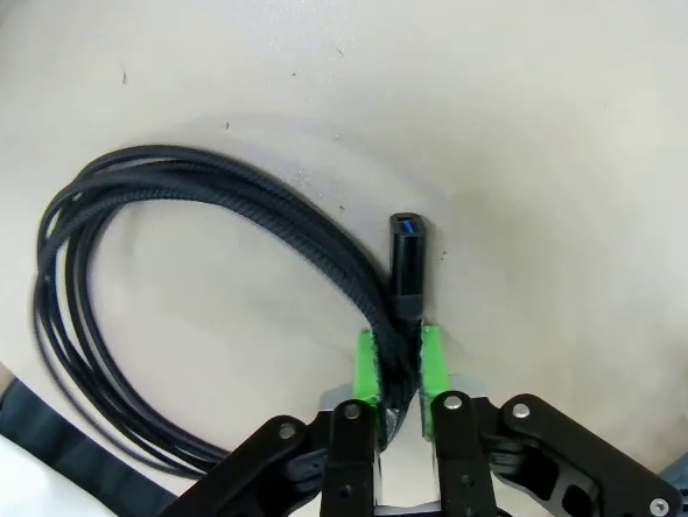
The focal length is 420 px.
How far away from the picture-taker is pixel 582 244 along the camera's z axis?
132 mm

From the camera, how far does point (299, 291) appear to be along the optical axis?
151 millimetres

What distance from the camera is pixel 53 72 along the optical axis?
0.411ft

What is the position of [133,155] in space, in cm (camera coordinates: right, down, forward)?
(-7.4, -3.6, 13.4)

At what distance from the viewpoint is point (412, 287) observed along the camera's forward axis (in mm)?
136

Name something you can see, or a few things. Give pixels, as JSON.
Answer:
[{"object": "coiled black rubber cable", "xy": [78, 278]}]

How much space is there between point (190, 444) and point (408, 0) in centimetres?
21.3

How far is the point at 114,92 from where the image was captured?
12.7 centimetres

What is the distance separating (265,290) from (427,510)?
99 mm

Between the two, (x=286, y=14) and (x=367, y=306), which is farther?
(x=367, y=306)

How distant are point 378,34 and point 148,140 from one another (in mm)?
85

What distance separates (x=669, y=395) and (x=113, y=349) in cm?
27.0

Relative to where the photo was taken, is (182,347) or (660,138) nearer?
(660,138)

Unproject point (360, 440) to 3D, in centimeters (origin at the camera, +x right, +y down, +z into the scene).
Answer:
(0.4, 4.3, 9.3)

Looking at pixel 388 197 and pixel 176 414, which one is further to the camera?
pixel 176 414

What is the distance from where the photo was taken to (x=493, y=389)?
0.528 ft

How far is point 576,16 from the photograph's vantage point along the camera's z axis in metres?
0.102

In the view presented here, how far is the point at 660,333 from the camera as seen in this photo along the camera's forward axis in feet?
0.466
